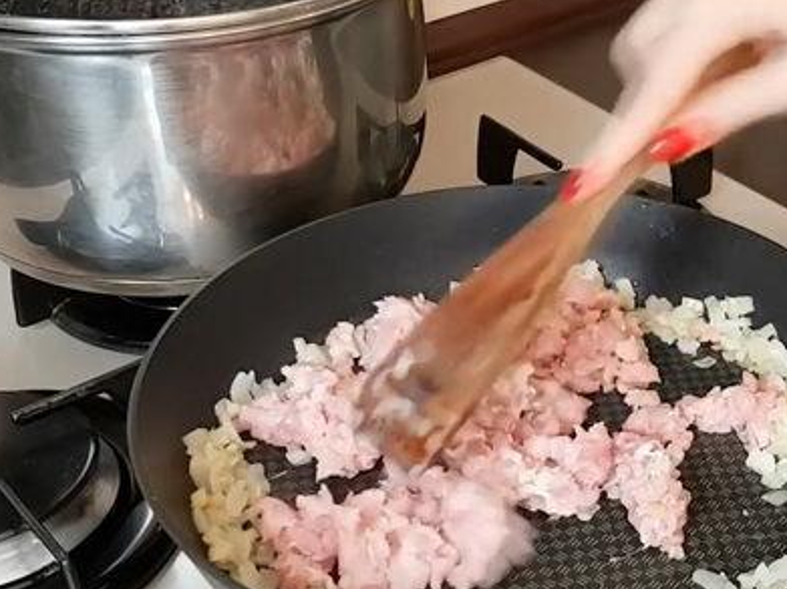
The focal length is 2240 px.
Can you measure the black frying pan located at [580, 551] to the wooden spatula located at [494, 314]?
4.1 in
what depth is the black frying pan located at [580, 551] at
34.2 in
